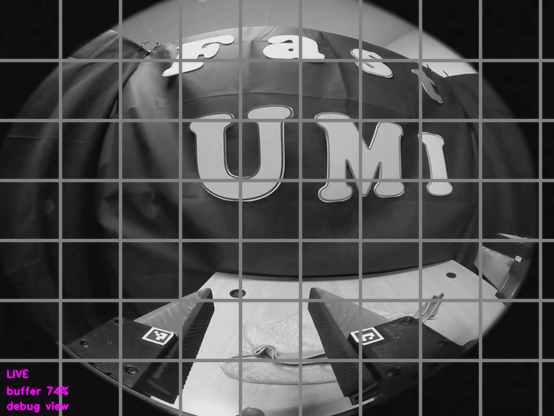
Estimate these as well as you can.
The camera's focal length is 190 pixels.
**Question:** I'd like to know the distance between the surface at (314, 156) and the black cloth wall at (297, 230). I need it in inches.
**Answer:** 8.7

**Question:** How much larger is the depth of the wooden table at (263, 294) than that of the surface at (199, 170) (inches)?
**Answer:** 3.5

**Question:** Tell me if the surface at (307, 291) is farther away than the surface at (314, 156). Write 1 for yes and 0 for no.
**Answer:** 1

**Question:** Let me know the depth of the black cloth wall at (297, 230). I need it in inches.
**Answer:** 18.8

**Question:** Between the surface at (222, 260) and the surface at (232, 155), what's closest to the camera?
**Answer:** surface at (232, 155)

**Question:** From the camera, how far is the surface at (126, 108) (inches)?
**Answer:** 14.3

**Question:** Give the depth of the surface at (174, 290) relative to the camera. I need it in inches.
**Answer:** 20.1

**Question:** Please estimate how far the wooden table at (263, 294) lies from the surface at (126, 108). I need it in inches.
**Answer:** 33.1

